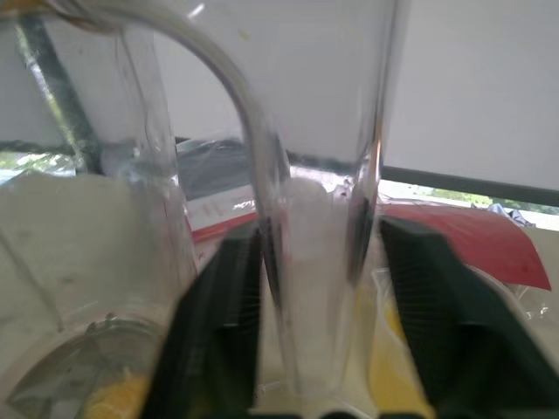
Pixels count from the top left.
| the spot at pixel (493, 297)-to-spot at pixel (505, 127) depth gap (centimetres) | 49.8 |
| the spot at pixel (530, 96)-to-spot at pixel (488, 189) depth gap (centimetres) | 10.3 |
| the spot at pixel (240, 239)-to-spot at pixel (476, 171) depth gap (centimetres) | 54.6 |
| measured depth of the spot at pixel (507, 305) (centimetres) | 6.8 |
